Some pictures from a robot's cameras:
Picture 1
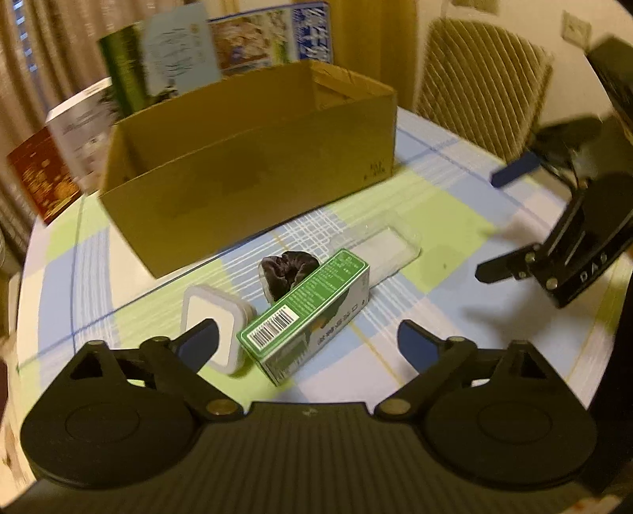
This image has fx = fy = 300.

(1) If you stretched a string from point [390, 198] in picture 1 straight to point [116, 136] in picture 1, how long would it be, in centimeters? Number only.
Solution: 37.9
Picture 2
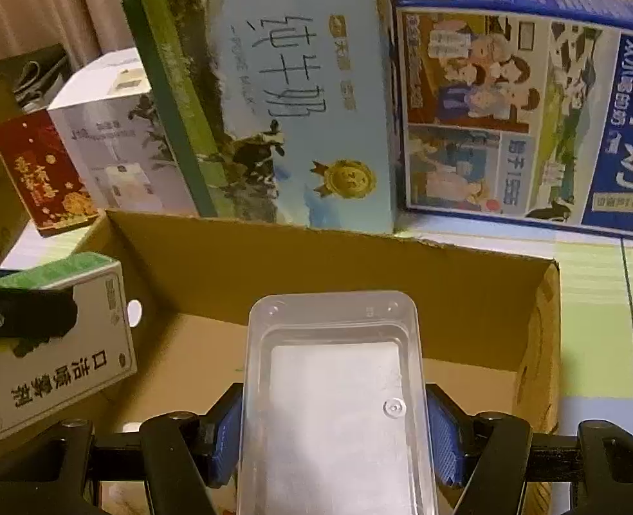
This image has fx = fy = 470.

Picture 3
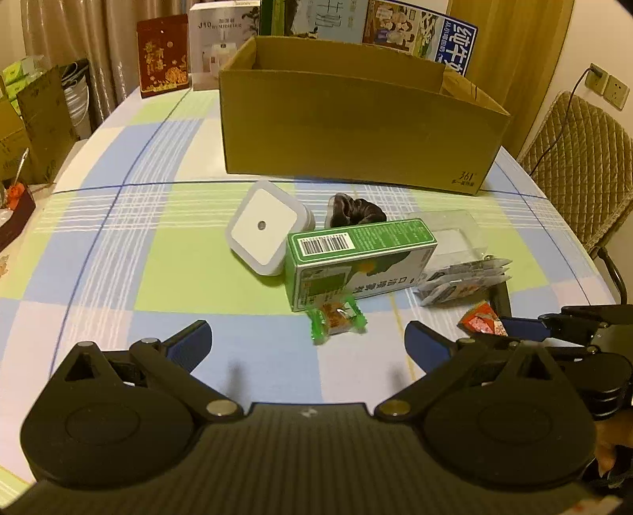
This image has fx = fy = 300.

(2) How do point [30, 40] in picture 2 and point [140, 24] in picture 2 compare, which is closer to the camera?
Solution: point [140, 24] in picture 2
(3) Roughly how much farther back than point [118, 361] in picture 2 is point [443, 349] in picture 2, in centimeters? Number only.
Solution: 14.7
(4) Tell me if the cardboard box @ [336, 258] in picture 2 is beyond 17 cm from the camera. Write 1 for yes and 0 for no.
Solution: 1
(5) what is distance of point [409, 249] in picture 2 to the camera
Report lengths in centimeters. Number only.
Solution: 28.7
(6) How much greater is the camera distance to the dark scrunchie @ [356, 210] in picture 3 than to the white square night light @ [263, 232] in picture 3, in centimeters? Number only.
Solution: 4.0
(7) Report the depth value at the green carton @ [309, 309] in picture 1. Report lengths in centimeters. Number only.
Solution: 20.9
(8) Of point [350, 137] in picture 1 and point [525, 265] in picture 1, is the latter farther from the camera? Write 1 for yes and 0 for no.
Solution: 0
